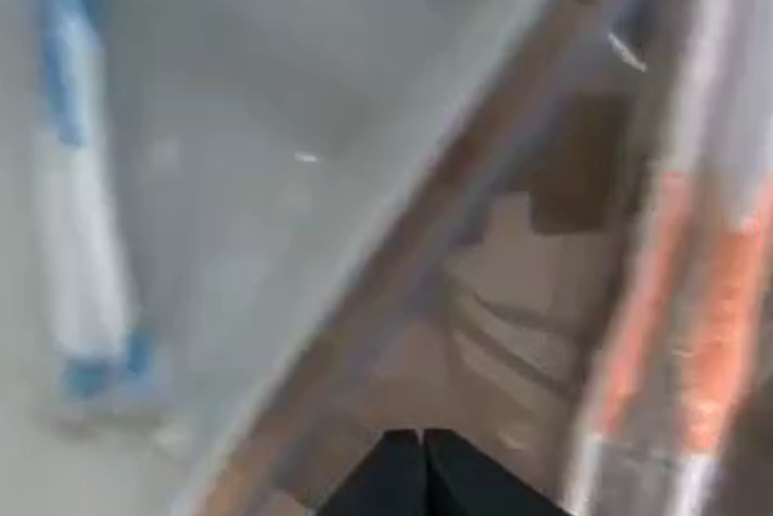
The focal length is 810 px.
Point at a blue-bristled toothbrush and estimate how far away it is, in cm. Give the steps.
Location: (102, 341)
Edges: (37, 151), (111, 142)
Apparent size = √((111 - 37)² + (151 - 142)²) = 75 px
Physical size ≈ 1.6 cm
Depth = focal length · physical size / apparent size = 810 · 1.6 / 75 = 17.3 cm
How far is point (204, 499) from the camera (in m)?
0.195
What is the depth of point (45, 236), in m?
0.173
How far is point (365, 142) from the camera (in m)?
0.165
